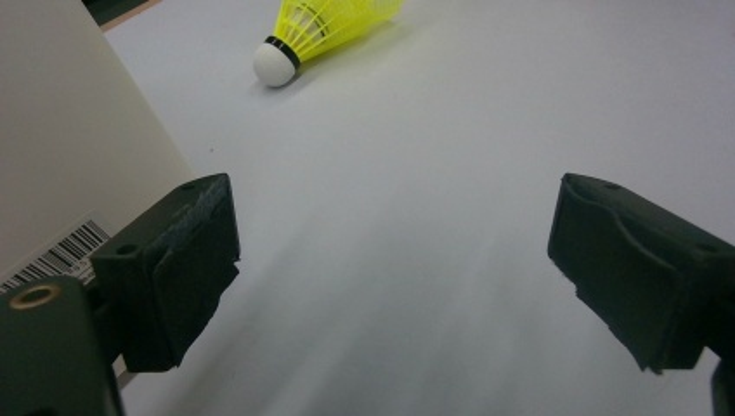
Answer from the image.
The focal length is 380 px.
Checking: how far is point (111, 141) from my camera right now? No need to be exact. Reply in plain English.
Answer: Roughly 11 cm from the viewpoint.
Checking: how far is the loose shuttlecock at (326, 30) from my camera right now? No need to be exact. Reply in plain English.
Answer: Roughly 24 cm from the viewpoint.
Checking: how far is the bin wall at (59, 148) from my camera right now? No need to be exact. Reply in plain English.
Answer: Roughly 10 cm from the viewpoint.
